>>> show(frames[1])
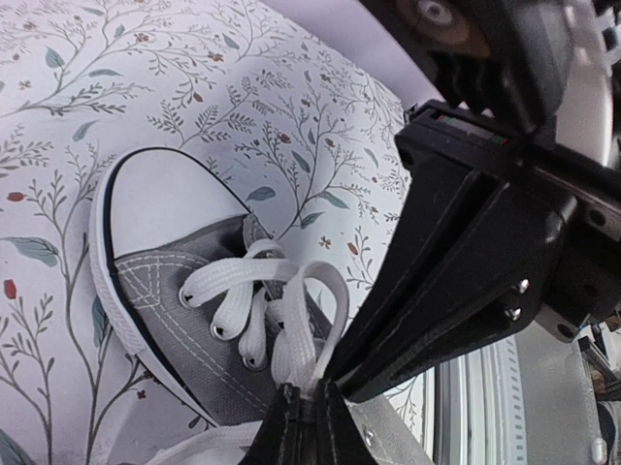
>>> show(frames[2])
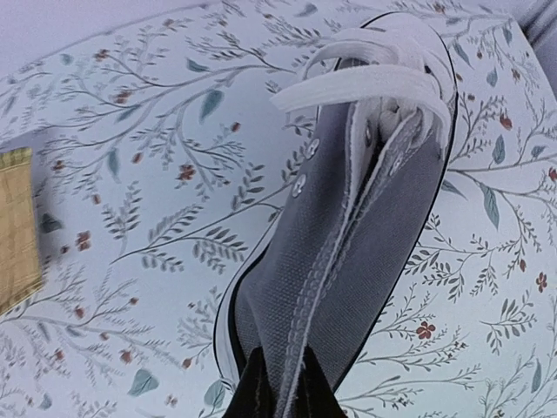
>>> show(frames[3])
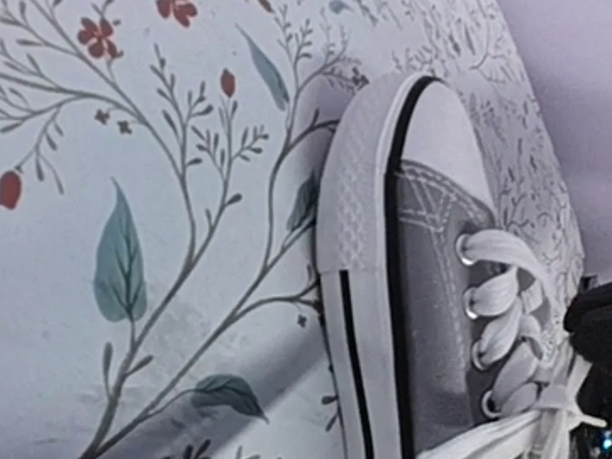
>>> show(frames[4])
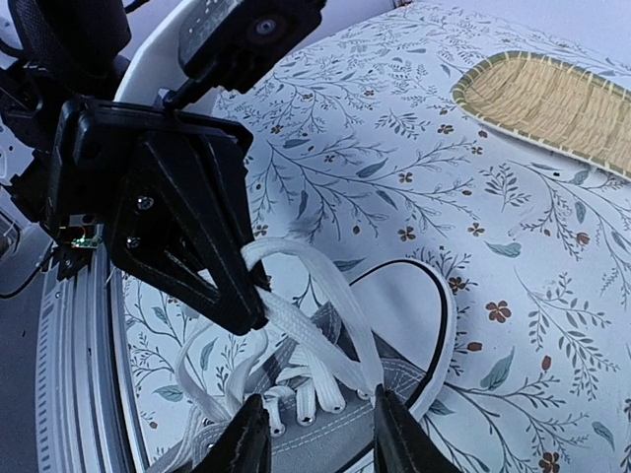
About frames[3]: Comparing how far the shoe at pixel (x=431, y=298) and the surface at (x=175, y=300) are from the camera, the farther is the shoe at pixel (x=431, y=298).
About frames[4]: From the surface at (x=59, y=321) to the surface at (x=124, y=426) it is 192 mm.
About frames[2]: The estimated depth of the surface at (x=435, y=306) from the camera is 190 mm.
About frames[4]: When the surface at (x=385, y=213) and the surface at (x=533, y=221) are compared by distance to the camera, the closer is the surface at (x=533, y=221).
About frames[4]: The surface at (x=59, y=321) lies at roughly 327 mm from the camera.
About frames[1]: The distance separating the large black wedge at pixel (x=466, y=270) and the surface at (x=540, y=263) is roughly 21 mm.
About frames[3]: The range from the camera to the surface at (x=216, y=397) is 135 mm.
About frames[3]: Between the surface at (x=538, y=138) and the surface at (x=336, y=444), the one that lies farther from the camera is the surface at (x=538, y=138).
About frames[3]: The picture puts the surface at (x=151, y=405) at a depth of 119 mm.
